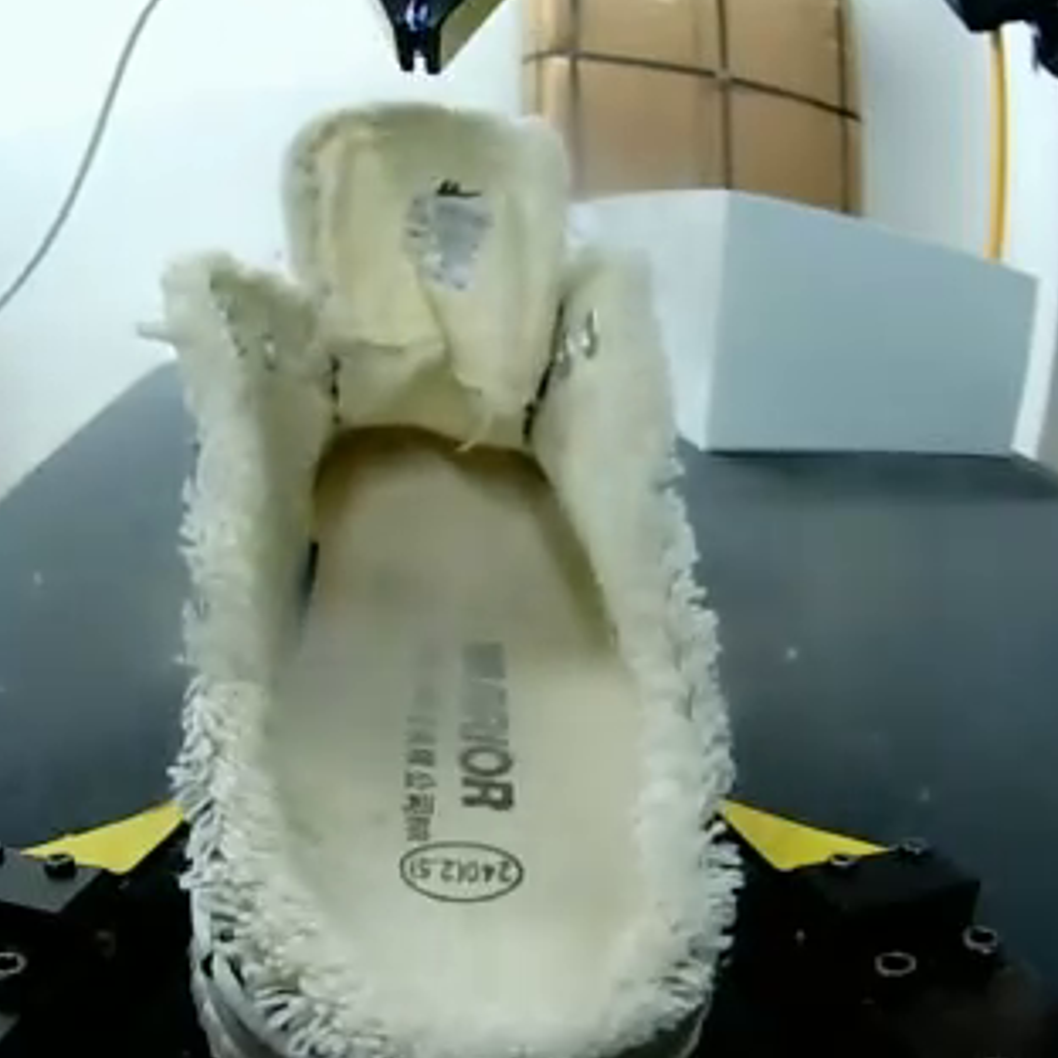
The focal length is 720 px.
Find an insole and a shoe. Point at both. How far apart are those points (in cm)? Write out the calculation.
Insole: at (449, 696), depth ≈ 13.3 cm
Shoe: at (459, 764), depth ≈ 11.7 cm
Gap in the image plane ≈ 0.9 cm
Depth gap = 13.3 - 11.7 = 1.6 cm
Distance = sqrt(gap in the image plane^2 + depth gap^2) = sqrt(0.9^2 + 1.6^2) = 1.8 cm
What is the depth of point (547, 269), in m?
0.141
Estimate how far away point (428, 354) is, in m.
0.166
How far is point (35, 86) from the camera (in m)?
1.148
